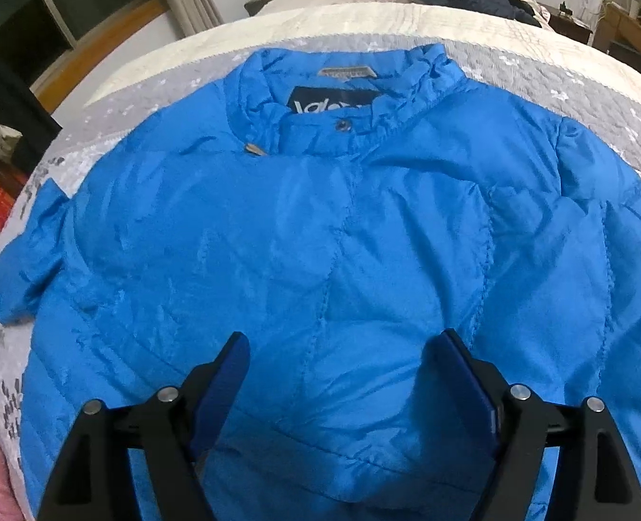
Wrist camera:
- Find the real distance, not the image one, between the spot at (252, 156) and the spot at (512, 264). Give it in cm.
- The distance is about 14.8 centimetres.
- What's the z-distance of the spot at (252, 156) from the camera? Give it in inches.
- Approximately 6.4 inches.
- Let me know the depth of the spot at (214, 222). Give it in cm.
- The camera is 14.5 centimetres from the spot at (214, 222).
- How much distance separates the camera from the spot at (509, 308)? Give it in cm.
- Roughly 9.9 centimetres.
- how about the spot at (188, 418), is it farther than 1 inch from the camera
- Yes
